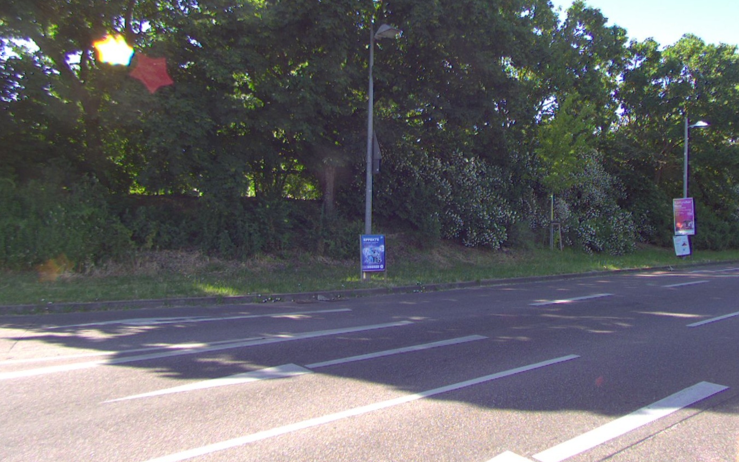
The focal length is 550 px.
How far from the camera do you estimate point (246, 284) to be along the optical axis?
12203 mm

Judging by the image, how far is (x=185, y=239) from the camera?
14.5 meters

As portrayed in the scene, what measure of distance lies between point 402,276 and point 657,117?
26971 millimetres

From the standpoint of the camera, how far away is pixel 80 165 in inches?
618

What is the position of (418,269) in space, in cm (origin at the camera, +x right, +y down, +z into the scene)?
(145, 109, 1591)

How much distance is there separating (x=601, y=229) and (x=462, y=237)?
22.8ft

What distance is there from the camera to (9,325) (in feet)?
27.1

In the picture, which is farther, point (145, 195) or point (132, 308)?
point (145, 195)

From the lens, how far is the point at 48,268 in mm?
12031

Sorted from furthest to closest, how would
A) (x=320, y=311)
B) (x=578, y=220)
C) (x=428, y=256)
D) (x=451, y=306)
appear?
(x=578, y=220)
(x=428, y=256)
(x=451, y=306)
(x=320, y=311)

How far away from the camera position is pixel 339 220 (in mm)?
16347

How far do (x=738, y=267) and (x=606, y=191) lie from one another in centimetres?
712

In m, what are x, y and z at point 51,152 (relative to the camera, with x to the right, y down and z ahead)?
(-9.09, -2.18, 15.80)

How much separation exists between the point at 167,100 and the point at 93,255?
3804mm

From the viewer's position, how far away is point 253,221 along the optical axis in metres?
15.3

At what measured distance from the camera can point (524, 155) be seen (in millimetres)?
25712

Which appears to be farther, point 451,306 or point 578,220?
point 578,220

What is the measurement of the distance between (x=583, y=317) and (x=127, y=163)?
49.0 feet

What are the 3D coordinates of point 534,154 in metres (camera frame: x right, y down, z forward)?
(7.88, -3.52, 25.82)

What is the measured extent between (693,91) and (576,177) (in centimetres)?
1227

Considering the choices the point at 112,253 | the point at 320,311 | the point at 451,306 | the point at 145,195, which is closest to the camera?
the point at 320,311

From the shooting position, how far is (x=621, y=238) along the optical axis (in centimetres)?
2405
